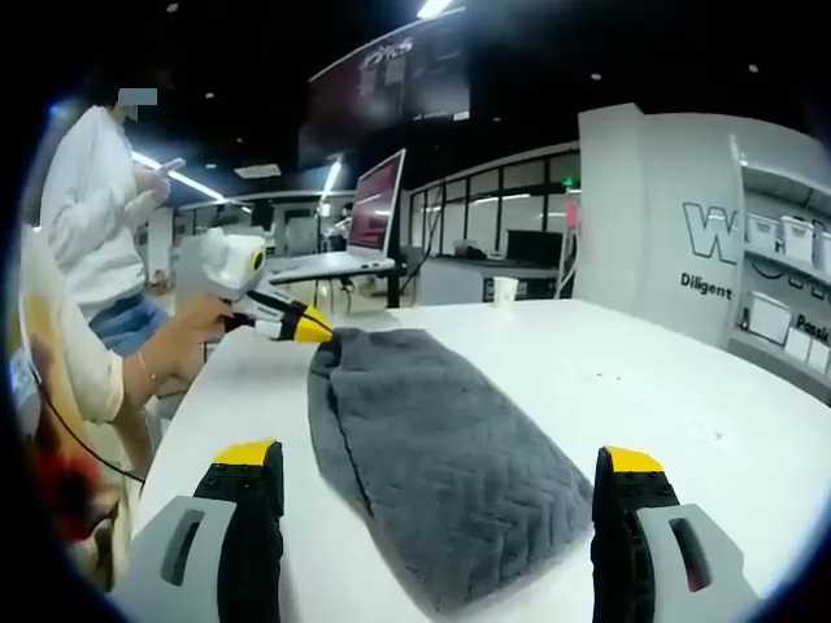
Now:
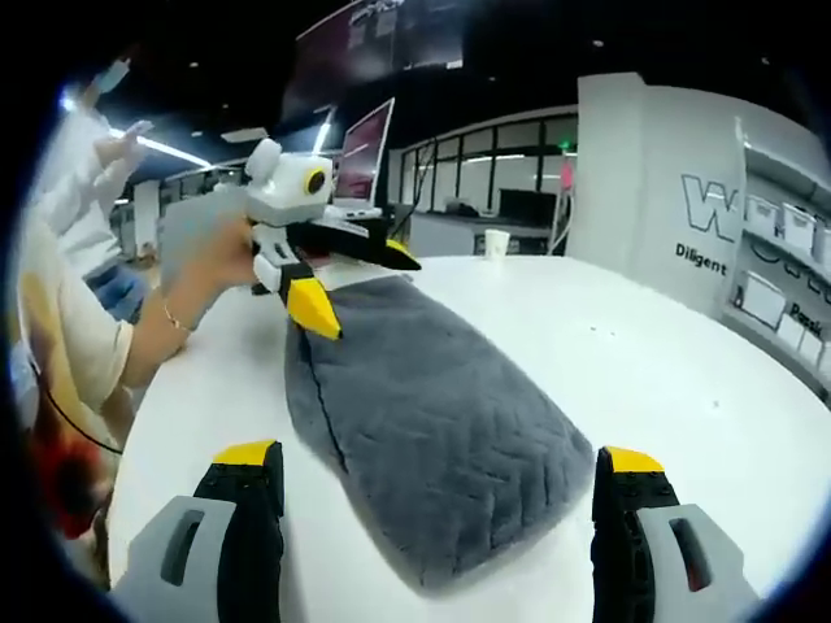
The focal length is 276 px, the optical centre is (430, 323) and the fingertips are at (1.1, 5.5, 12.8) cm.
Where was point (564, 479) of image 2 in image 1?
[568, 525]
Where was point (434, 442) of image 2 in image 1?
[454, 493]
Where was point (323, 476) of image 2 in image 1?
[351, 519]
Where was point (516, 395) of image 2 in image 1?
[528, 448]
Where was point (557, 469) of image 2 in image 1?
[562, 516]
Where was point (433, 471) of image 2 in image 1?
[451, 518]
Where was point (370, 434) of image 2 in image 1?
[396, 483]
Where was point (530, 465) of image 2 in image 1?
[537, 512]
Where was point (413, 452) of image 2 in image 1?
[434, 501]
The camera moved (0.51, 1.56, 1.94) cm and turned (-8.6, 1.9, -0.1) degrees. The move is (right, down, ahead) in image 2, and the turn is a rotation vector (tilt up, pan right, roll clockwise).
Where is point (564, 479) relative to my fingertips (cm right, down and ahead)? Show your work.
Match in image 1: (568, 525)
Lens distortion: too large to triangulate
Depth by eye ≈ 14.2 cm
Right of the camera ≈ 8.6 cm
Down from the camera ≈ 10.1 cm
From the fingertips = (right, down, depth) - fingertips = (8.6, 10.1, 14.2) - (1.1, 5.5, 12.8) = (7.5, 4.6, 1.4) cm
Would the fingertips close on that exact spot? no
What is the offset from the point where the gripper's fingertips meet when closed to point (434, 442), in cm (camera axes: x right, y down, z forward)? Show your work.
Match in image 1: (454, 493)
Lens distortion: too large to triangulate
Depth by eye ≈ 16.0 cm
Right of the camera ≈ 0.3 cm
Down from the camera ≈ 7.4 cm
From the fingertips = (right, down, depth) - fingertips = (0.3, 7.4, 16.0) - (1.1, 5.5, 12.8) = (-0.8, 1.9, 3.2) cm
Would the fingertips close on that exact spot? no
